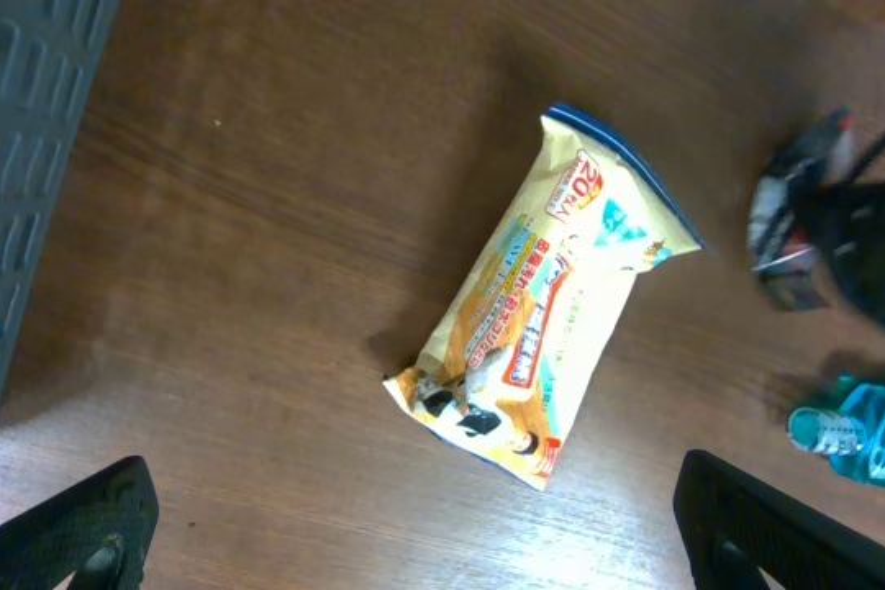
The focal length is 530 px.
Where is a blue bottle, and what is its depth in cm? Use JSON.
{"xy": [879, 436], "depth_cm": 36.7}
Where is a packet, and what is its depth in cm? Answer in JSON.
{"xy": [594, 223], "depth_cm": 30.8}
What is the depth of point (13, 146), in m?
0.21
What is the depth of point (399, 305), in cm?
33.8
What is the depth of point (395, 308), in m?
0.34
